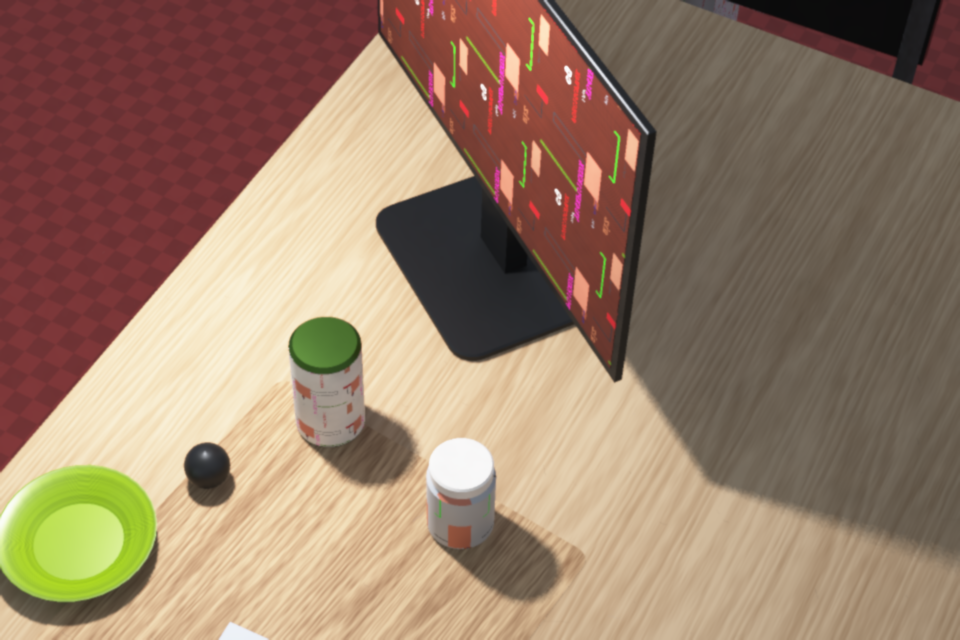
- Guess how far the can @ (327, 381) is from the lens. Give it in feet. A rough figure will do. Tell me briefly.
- Around 5ft.
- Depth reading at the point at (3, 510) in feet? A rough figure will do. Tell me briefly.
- Its depth is about 5ft.
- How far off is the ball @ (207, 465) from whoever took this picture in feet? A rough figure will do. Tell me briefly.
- Somewhere near 5ft.
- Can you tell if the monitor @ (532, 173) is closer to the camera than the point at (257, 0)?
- yes
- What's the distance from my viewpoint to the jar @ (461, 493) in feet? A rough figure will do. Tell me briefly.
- I'd estimate 5ft.
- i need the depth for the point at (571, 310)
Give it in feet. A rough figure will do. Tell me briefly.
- It's 5ft away.
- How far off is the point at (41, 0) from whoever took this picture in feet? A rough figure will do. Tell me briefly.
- Maybe 11ft.
